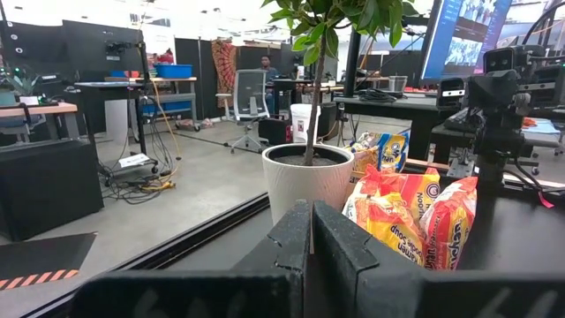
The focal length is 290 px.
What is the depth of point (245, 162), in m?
3.661
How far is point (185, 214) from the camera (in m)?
2.329
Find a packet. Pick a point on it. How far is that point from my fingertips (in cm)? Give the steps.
Where the fingertips would meet: pixel (311, 211), depth ≈ 11.0 cm
Packet: pixel (446, 221), depth ≈ 27.9 cm
Forward = object depth − fingertip depth = 27.9 − 11.0 = 16.9 cm
Right of the fingertips ≈ 14.8 cm
Down from the fingertips ≈ 3.9 cm
Distance = √(forward² + right² + down²) = √(16.9² + 14.8² + 3.9²) = 22.8 cm
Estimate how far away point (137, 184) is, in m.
2.896
